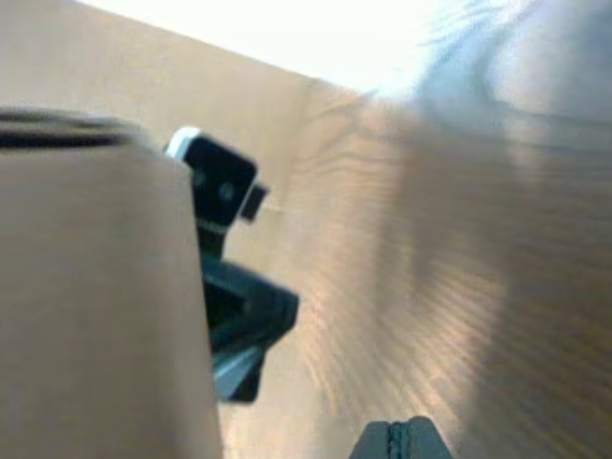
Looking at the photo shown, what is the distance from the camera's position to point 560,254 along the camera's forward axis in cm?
21.6

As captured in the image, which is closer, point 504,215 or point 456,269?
point 504,215

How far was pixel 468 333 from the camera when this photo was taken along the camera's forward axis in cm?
27.3

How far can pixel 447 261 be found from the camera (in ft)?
1.040

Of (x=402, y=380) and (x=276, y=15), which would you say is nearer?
(x=402, y=380)

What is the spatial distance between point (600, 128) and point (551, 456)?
12.4 centimetres

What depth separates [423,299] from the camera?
33.5 centimetres

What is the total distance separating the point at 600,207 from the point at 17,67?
837 mm

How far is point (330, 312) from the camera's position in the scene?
531mm

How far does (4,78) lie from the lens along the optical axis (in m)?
0.849

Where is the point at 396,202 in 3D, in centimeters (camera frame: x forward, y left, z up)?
(42.2, -6.7, 2.0)

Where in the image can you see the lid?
(11, 341)

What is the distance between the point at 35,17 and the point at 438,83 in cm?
66.0

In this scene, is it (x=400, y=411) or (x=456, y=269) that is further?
(x=400, y=411)

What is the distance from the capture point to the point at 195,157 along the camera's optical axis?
312mm

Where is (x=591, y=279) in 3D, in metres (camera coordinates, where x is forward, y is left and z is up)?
(0.196, -0.103, -0.018)

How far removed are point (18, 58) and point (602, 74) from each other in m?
0.818

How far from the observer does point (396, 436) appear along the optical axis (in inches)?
3.27
